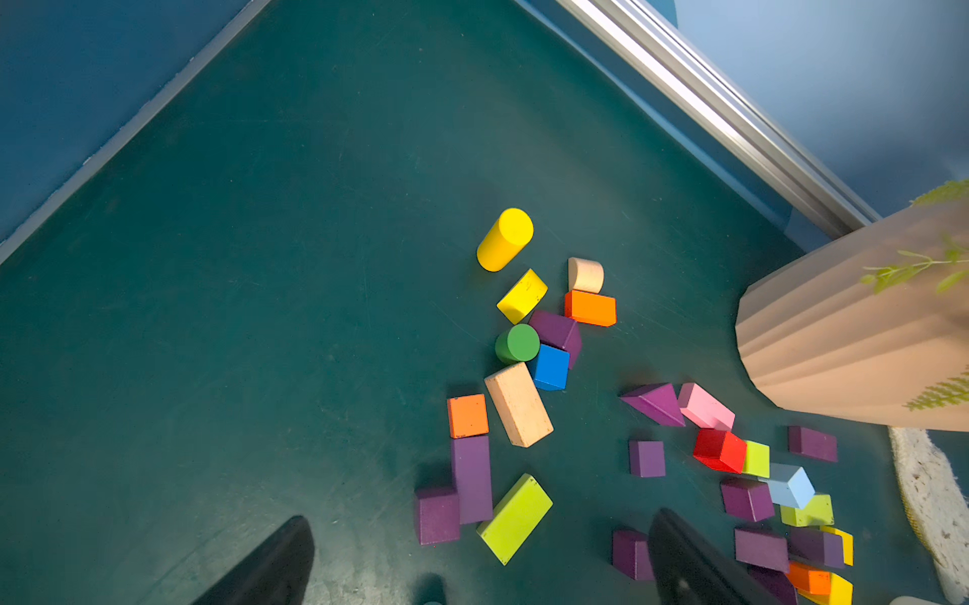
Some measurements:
Scanning sideways across the image, starting from which edge, right or left, would the purple cube located at x=631, y=553 turn up sooner?
a: right b: left
Answer: a
To check whether a tray fits between them, you run a ruler from the purple cube located at x=631, y=553 toward the purple brick located at x=469, y=450. Which way in the picture does it point, left or right?
a: right b: left
Answer: b
Starting a slow downward pan at the top of the picture, which would a viewer see before the other: the purple cube located at x=631, y=553 or the purple brick located at x=469, y=450?
a: the purple cube b: the purple brick
Answer: b
Trimming the image from the top edge downward, which of the purple cube located at x=631, y=553 or the blue cube located at x=550, y=366 stays visible longer?
a: the purple cube b: the blue cube
Answer: a
